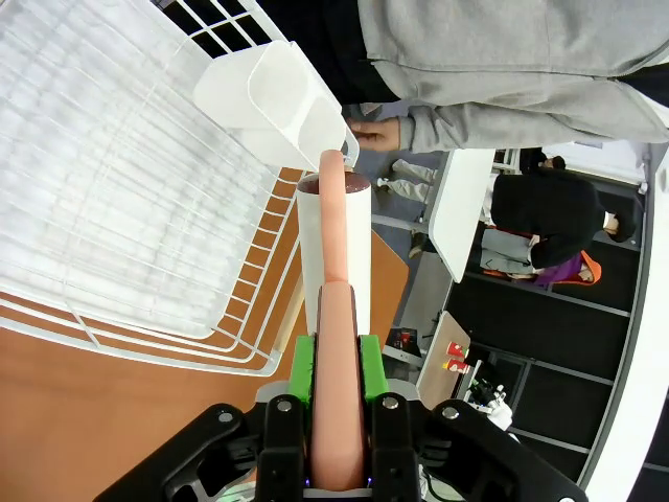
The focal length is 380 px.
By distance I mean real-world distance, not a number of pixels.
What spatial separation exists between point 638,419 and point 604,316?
1.328 meters

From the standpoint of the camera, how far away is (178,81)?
0.372 m

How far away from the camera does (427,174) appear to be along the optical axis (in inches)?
97.55

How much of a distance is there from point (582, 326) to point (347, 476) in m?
4.766

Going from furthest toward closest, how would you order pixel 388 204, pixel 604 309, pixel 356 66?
pixel 604 309, pixel 388 204, pixel 356 66

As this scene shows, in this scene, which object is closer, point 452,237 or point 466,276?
point 452,237

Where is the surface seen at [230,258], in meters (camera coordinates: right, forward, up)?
(-0.141, 0.508, -0.002)

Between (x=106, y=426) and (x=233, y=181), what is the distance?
35.7 centimetres

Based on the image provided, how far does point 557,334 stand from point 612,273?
1012 millimetres

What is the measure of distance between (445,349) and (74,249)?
2.053 metres

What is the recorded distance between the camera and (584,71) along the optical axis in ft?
1.418

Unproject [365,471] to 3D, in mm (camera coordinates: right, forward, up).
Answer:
(9, 95, -60)

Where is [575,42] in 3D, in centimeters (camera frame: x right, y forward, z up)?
(34.8, 40.3, 30.8)

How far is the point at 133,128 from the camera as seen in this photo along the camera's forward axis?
0.344m

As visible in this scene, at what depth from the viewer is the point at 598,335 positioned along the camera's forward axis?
3625 millimetres

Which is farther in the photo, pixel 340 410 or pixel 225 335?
pixel 225 335

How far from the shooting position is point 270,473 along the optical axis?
0.079 metres

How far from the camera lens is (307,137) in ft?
1.248

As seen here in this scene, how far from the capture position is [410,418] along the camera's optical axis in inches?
4.07

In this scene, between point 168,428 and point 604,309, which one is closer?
point 168,428

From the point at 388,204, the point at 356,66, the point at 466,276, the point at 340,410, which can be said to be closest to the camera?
the point at 340,410

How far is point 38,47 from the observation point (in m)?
0.228

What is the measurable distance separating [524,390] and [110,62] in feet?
15.741
